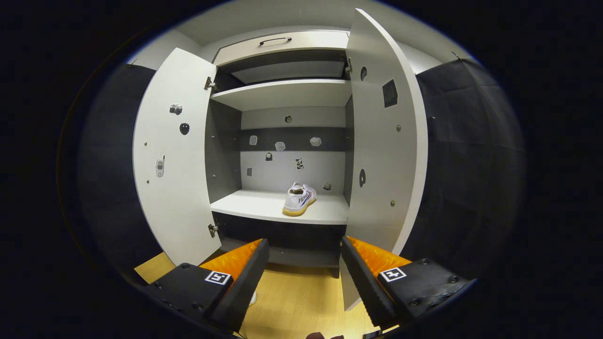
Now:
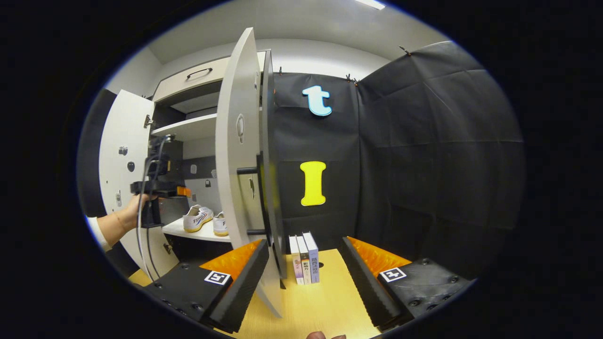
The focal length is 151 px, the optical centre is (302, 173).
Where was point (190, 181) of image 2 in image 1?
[247, 154]
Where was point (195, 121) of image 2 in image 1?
[277, 83]
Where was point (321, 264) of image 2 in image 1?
hidden
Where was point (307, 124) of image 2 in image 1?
hidden
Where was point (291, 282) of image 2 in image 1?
hidden
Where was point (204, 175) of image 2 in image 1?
[266, 147]
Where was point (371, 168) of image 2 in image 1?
[428, 161]
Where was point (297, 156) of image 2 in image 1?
hidden
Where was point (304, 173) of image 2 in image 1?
hidden
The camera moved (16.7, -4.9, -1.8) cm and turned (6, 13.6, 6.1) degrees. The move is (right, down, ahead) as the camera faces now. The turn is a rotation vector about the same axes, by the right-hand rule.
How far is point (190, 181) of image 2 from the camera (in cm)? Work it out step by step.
Match in image 1: (247, 154)
Lens distortion: too large to triangulate
Depth: about 63.4 cm
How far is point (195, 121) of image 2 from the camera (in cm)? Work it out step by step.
Match in image 1: (277, 83)
Lens distortion: too large to triangulate
Depth: about 38.1 cm
